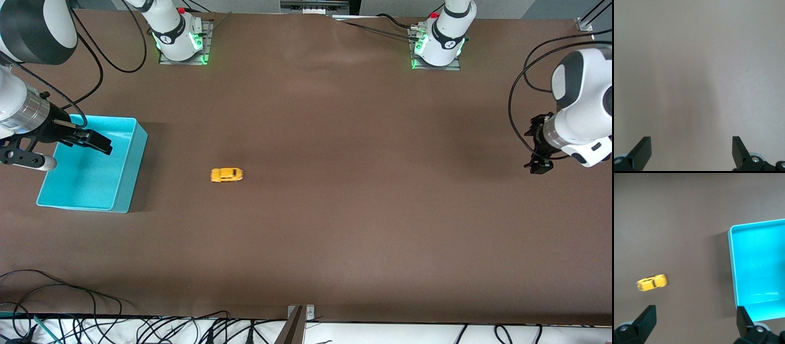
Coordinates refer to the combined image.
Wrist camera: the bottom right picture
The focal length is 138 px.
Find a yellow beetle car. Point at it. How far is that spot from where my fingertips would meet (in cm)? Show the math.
Where the fingertips would meet: pixel (697, 309), depth ~ 16.4 cm
Yellow beetle car: pixel (651, 283), depth ~ 50.3 cm
Forward = object depth - fingertip depth = 50.3 - 16.4 = 33.9 cm
Right of the fingertips ~ -19.0 cm
Down from the fingertips ~ 2.9 cm
Straight-line distance = sqrt(forward**2 + right**2 + down**2) = sqrt(33.9**2 + (-19.0)**2 + 2.9**2) = 39.0 cm
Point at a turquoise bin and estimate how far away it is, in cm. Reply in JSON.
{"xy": [733, 269], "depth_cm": 45.2}
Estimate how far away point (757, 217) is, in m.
0.501
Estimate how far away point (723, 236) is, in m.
0.508
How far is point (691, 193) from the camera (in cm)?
48.3
